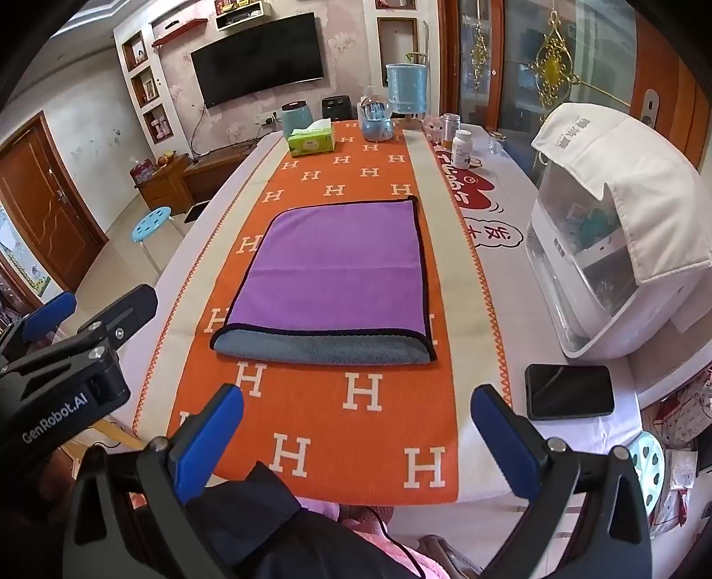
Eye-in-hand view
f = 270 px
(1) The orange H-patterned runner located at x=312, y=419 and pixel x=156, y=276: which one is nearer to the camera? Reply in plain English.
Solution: Comparing how far the orange H-patterned runner located at x=312, y=419 and pixel x=156, y=276 are from the camera, the nearer is the orange H-patterned runner located at x=312, y=419.
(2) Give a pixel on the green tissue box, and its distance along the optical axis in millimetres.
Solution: x=312, y=139, 688 millimeters
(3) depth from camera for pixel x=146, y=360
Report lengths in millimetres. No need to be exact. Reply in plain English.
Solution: Along the camera's viewing axis, pixel x=146, y=360 is 357 millimeters out.
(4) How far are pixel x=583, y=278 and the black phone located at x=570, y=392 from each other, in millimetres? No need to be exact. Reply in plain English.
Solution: The estimated distance from the black phone located at x=570, y=392 to pixel x=583, y=278 is 150 millimeters.
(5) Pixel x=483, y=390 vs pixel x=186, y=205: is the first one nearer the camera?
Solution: yes
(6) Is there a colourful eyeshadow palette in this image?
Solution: no
